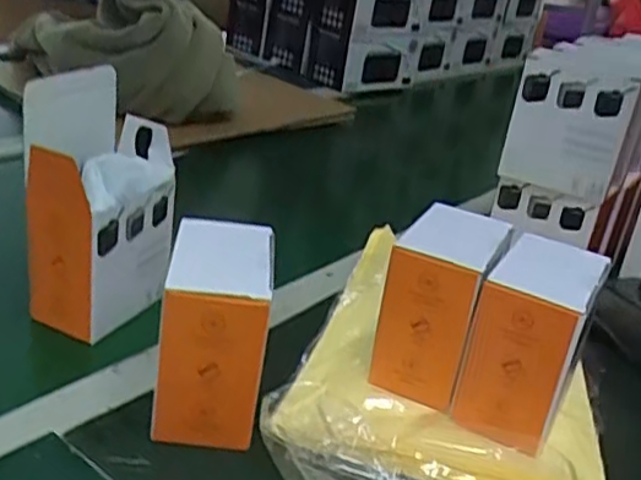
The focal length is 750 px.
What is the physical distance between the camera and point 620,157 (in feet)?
2.368

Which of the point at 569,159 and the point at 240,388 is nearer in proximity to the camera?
the point at 240,388

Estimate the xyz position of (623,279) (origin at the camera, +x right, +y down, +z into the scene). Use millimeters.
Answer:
(272, 36, 678)

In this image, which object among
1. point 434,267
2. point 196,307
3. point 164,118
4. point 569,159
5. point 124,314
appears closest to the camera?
point 196,307

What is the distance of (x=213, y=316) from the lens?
430 millimetres

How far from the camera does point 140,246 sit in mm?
579

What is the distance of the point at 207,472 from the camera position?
1.492ft

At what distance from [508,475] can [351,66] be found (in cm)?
94.3

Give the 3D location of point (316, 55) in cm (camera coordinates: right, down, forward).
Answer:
(-0.6, -32.3, 131.6)

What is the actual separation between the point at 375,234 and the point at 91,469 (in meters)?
0.345

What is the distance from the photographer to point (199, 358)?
445 millimetres

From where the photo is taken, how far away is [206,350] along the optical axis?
0.442 meters

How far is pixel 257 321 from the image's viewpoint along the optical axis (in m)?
0.436

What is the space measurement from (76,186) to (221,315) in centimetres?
15.8

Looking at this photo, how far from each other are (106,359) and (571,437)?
34.1 centimetres

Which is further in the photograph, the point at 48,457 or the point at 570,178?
the point at 570,178

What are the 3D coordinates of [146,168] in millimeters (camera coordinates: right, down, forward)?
(-133, -55, 572)

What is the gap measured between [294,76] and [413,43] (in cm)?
22.9

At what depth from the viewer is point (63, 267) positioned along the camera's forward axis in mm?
546

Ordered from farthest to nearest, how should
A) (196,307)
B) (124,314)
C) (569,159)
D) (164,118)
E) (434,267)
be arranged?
1. (164,118)
2. (569,159)
3. (124,314)
4. (434,267)
5. (196,307)

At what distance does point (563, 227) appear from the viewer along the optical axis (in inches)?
27.32

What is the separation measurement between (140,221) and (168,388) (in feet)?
0.518

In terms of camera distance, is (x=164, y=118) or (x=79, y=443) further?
(x=164, y=118)
